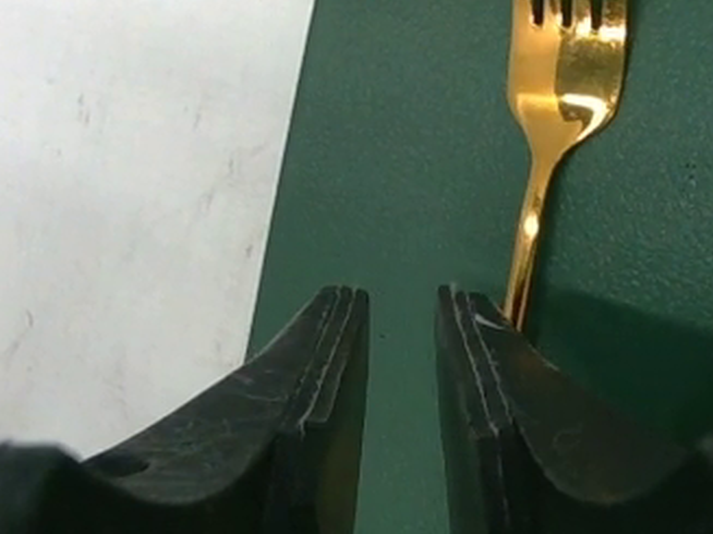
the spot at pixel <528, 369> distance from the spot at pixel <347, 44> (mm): 110
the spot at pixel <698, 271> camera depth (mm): 145
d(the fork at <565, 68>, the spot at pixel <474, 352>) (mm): 70
